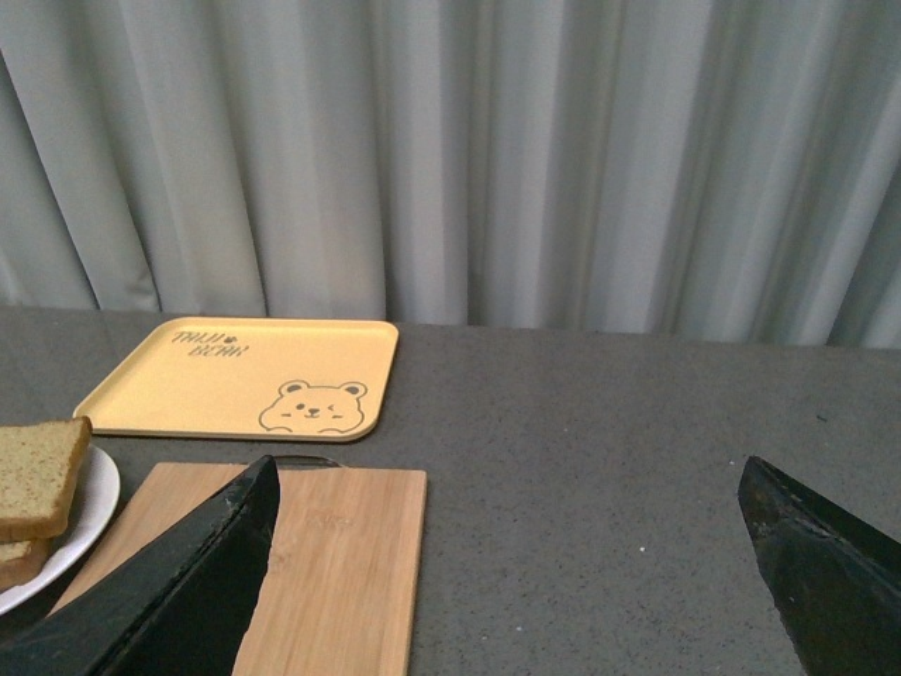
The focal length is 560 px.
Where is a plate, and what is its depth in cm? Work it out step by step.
Position in the image: (95, 499)
Opposite edges: (30, 598), (113, 460)
Span in pixels = sqrt((113 - 30)^2 + (598 - 460)^2) = 161 px
True span ≈ 12.5 cm
Distance = focal length * true span / span in pixels = 560 * 12.5 / 161 = 43.5 cm
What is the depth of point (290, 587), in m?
0.379
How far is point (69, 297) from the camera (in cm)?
76.3
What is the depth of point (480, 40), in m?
0.602
